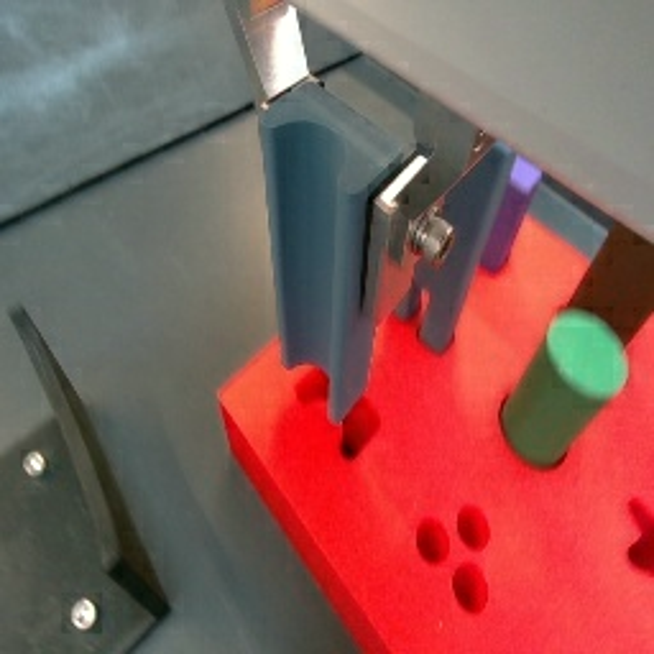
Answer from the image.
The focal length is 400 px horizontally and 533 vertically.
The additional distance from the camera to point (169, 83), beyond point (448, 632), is 22.8 cm.
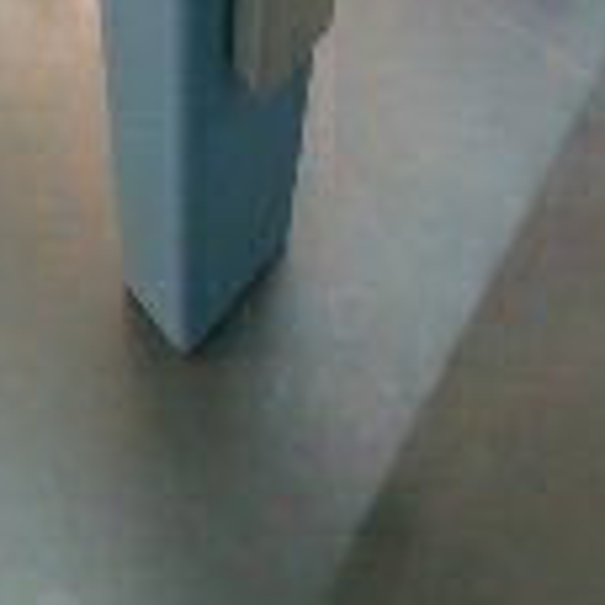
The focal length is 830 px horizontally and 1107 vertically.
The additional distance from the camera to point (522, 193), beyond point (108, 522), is 4.3 cm.
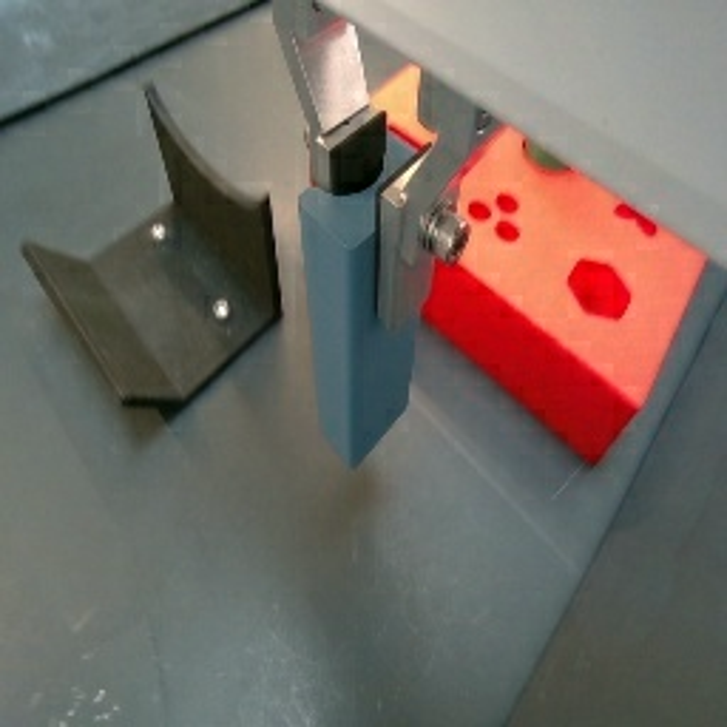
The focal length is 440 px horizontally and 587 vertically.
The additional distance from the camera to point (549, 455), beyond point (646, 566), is 5.3 cm.
